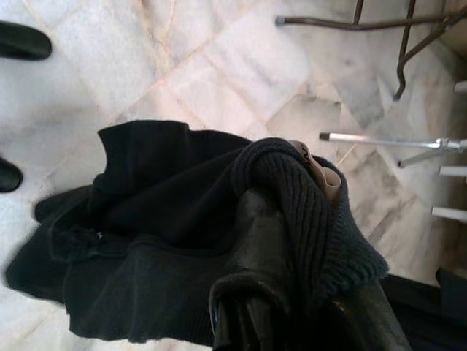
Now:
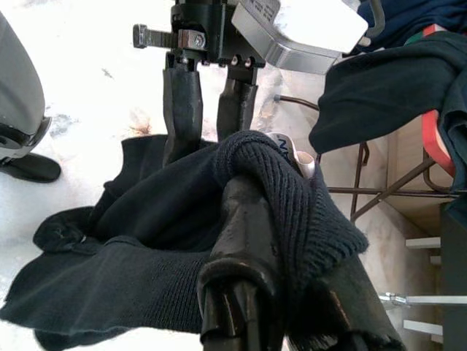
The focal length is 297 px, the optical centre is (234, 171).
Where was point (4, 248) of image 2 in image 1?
[22, 137]
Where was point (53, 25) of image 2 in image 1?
out of view
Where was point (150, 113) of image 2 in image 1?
out of view
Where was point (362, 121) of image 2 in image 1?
out of view
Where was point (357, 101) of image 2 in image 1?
out of view
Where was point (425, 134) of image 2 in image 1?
out of view
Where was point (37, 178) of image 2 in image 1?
[26, 54]
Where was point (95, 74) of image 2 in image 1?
out of view
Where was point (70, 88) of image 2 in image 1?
out of view
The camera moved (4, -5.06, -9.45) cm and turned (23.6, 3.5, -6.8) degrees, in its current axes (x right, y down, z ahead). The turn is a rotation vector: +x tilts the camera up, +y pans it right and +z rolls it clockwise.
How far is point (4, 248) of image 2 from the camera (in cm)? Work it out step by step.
In image 1: (22, 137)
Lens distortion: small
Corrected for the turn = (22, 137) rotated by (-23.6, -3.5, 6.8) degrees = (-13, 235)
Parallax in x = -13 - 4 = -17 px
Pixels from centre = -13 - 234 = -247 px
Depth = (focal length · move right - pixels from centre · move ahead) / parallax = (297 · 4 - (-247) · (-9.45)) / (-17) = (1188 - 2334.15) / (-17) = -1146.15 / (-17) = 67.4 cm
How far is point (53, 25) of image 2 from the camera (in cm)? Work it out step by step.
In image 1: out of view, so can't triangulate
Depth ≈ 86.9 cm
